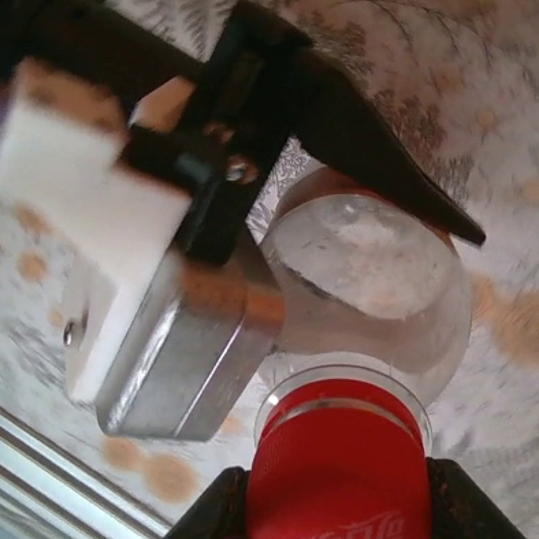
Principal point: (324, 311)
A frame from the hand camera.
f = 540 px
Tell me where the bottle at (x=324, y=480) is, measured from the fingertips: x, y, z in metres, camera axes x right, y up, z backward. (-0.002, 0.006, 0.013)
